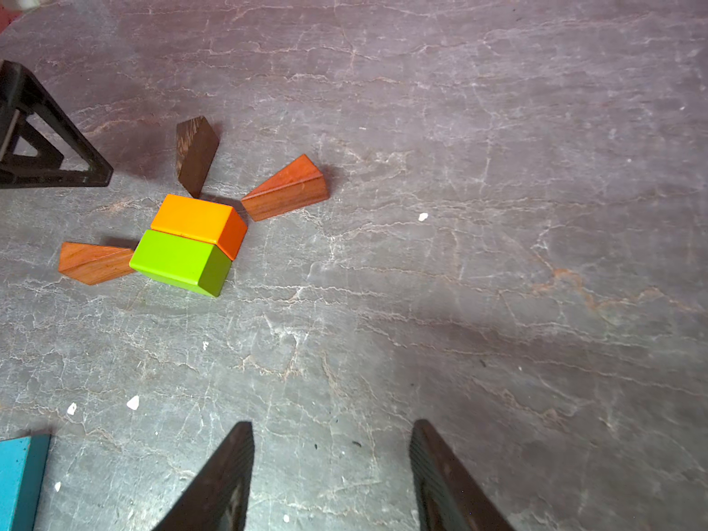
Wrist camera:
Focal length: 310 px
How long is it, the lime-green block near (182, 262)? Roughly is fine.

About 3 inches, I think.

